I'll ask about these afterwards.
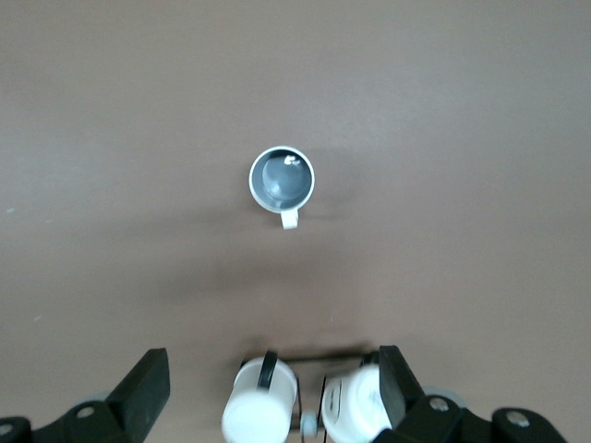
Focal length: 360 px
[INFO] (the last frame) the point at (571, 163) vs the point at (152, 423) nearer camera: the point at (152, 423)
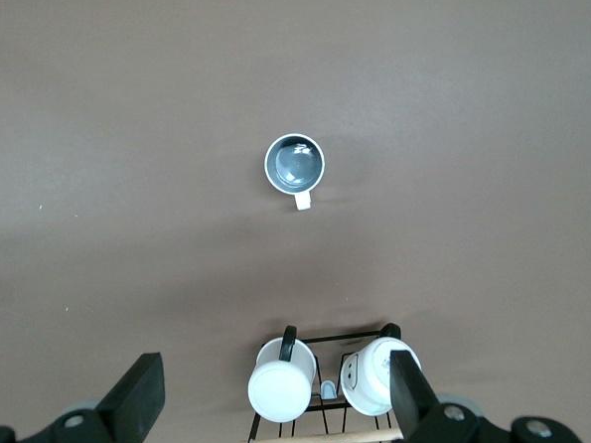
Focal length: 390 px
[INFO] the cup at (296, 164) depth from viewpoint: 619 mm
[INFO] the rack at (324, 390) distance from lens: 530 mm
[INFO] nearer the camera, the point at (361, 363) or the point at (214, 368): the point at (361, 363)
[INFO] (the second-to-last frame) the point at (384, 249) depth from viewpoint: 559 mm
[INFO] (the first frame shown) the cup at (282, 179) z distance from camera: 542 mm
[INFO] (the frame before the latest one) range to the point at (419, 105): 517 mm
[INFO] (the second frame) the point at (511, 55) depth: 570 mm
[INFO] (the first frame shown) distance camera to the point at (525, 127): 517 mm
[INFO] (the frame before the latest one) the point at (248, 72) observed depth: 518 mm
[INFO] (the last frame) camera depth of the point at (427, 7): 566 mm
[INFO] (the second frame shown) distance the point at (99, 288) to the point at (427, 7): 710 mm
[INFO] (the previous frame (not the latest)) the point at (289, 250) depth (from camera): 566 mm
